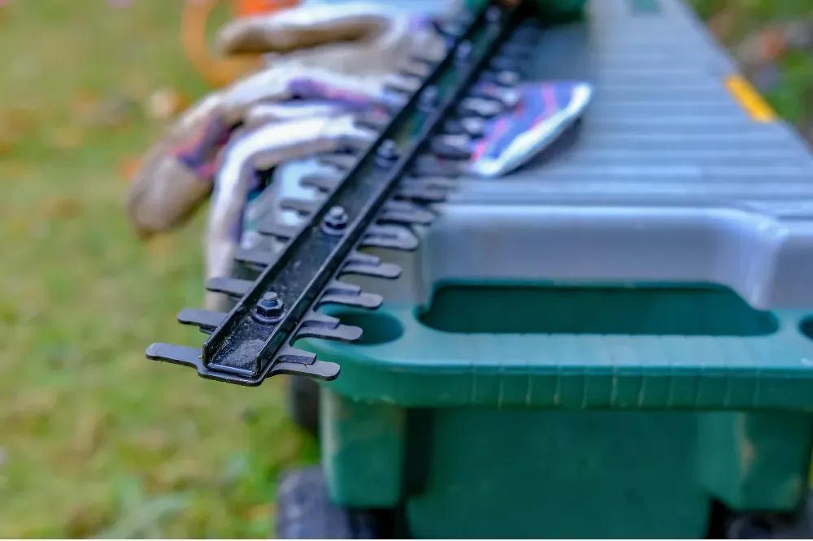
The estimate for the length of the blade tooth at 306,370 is 28 millimeters.
